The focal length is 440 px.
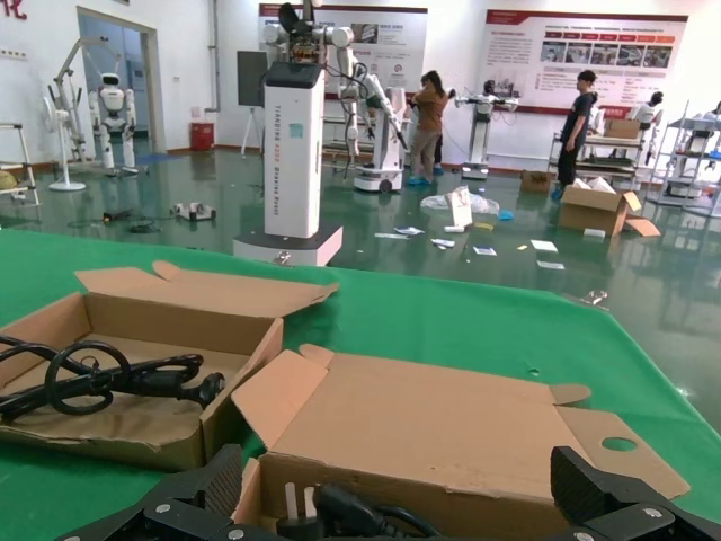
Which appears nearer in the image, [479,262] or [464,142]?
[479,262]

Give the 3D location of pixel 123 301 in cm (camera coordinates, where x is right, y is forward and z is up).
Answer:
(-27.9, 51.0, -3.3)

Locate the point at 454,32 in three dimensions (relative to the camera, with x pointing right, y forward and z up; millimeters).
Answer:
(1309, 6260, 3444)

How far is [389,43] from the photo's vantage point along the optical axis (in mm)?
6432

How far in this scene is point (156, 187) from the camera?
4941 mm

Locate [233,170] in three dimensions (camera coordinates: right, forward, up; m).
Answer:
(-1.704, 5.813, 1.350)

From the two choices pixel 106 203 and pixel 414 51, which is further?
pixel 414 51

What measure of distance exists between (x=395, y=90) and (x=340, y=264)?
318.8cm

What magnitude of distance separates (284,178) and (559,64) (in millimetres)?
5337

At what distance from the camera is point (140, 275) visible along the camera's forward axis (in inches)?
25.77

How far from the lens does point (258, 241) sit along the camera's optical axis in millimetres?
2493

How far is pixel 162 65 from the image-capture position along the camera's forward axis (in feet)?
19.674

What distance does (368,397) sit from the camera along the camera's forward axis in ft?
1.319

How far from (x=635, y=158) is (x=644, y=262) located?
238.4cm

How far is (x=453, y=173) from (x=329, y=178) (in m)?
1.994

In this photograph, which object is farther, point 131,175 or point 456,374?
point 131,175

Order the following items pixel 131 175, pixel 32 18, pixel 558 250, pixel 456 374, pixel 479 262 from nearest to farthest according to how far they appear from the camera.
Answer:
pixel 456 374 → pixel 479 262 → pixel 558 250 → pixel 32 18 → pixel 131 175

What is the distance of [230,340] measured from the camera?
504mm

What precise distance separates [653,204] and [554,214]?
4.558ft

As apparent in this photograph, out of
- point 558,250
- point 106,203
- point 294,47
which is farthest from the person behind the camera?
point 106,203

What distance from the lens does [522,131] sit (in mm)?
6419

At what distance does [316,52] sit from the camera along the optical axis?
8.267 feet

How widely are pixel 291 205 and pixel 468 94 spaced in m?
4.869
